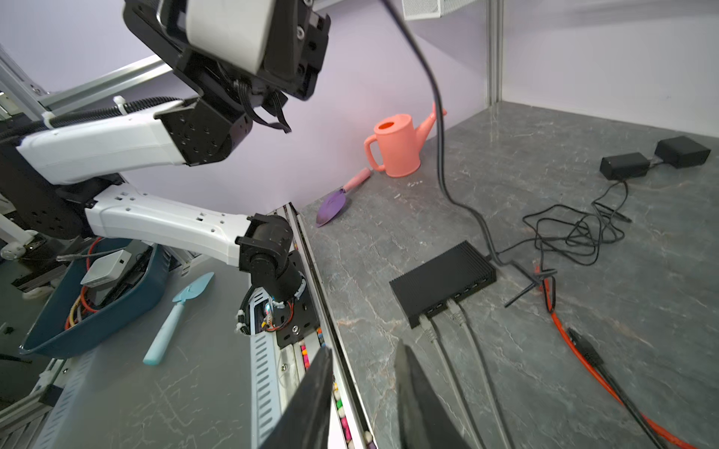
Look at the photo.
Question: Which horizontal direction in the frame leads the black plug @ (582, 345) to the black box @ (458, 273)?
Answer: left

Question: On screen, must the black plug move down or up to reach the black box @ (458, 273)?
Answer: up

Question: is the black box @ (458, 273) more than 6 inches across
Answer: no

